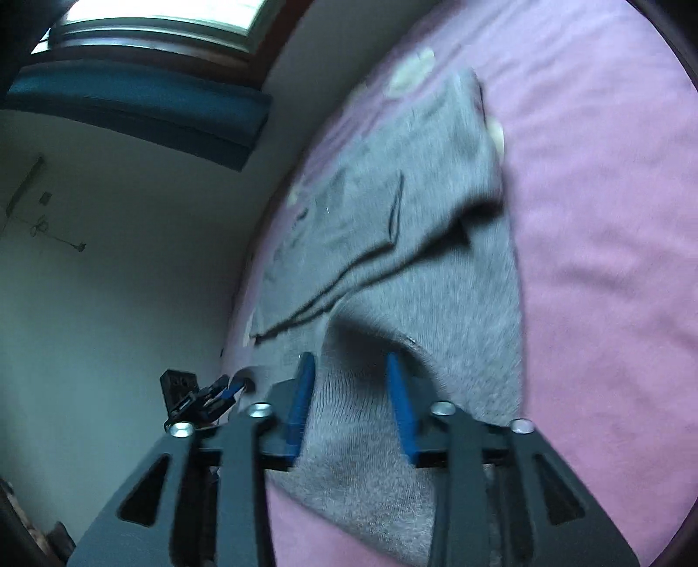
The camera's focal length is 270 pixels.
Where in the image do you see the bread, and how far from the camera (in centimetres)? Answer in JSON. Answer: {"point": null, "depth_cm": null}
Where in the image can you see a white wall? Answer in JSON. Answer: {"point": [131, 261]}
